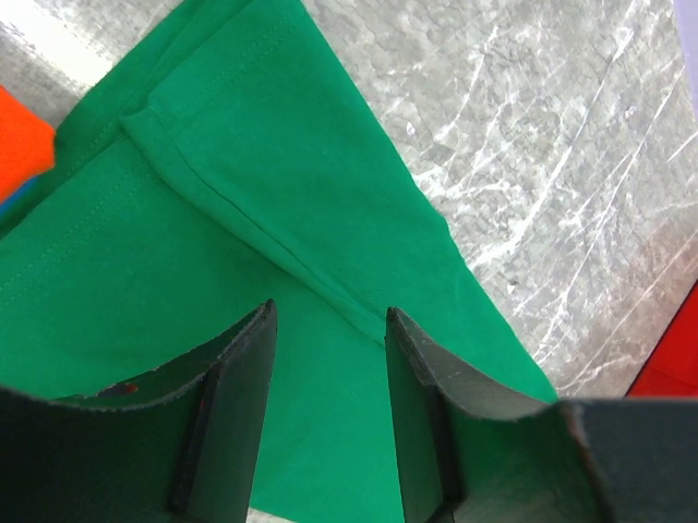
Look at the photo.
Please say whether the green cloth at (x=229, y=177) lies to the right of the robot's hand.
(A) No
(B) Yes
(A) No
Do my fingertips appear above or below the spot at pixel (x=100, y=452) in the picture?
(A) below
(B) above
(B) above
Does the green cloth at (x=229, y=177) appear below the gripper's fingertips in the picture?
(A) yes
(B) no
(B) no
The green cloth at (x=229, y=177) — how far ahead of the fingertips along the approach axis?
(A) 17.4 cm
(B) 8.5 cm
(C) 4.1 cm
(B) 8.5 cm
